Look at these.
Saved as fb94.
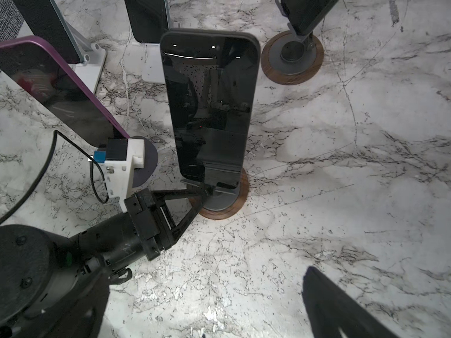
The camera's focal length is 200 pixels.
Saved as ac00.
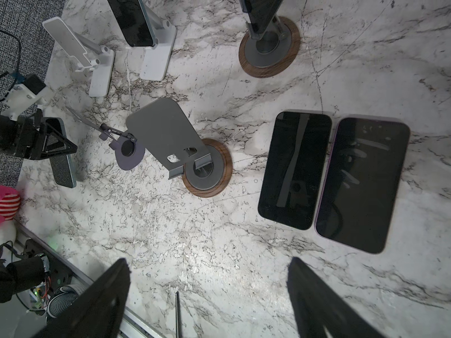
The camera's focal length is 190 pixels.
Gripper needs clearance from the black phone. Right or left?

Right.

